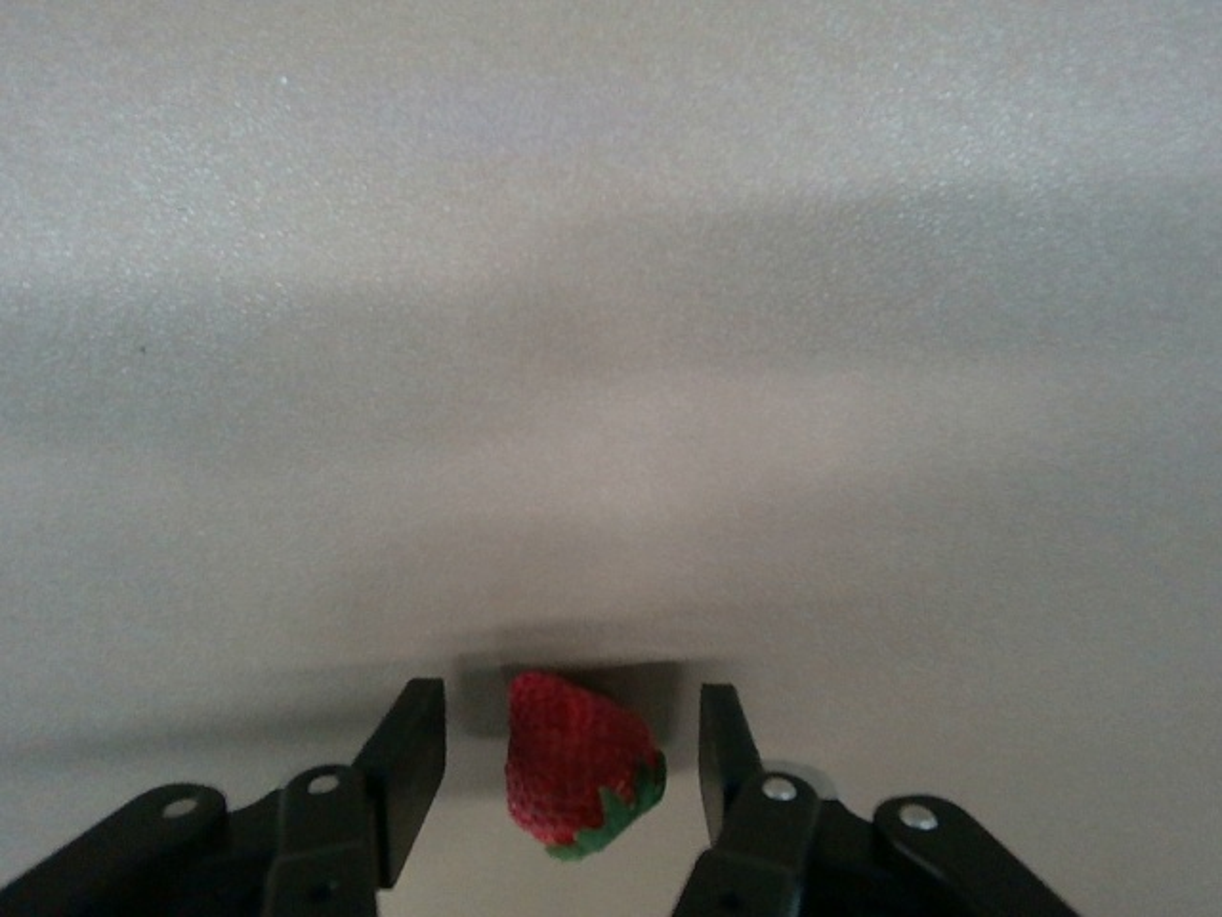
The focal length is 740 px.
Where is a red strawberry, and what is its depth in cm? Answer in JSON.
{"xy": [583, 768], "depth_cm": 13.8}
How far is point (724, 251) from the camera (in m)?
0.136
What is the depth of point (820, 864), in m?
0.104
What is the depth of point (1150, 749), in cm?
17.0
